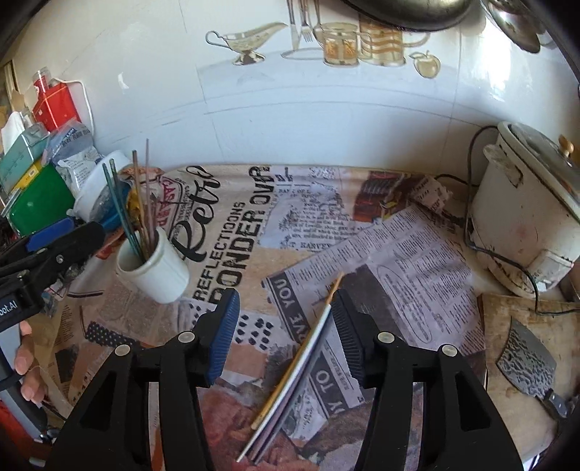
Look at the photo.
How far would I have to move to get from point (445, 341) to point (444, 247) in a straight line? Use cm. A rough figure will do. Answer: About 16 cm.
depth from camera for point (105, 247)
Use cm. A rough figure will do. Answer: About 38 cm.
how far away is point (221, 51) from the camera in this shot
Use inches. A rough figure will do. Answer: About 10 in.
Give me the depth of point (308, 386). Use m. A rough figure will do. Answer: About 0.22 m.
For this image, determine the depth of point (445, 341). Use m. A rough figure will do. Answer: About 0.22 m.
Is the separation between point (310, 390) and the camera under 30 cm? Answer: Yes.
